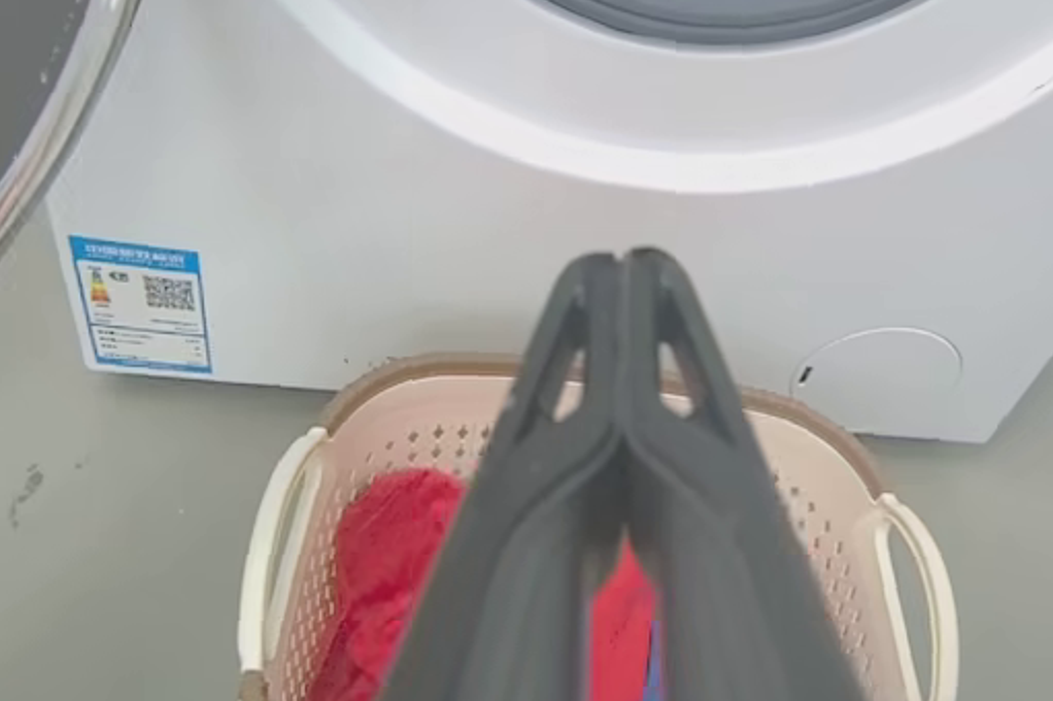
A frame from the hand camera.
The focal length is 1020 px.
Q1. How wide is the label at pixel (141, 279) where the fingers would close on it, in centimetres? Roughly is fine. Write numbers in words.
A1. seven centimetres

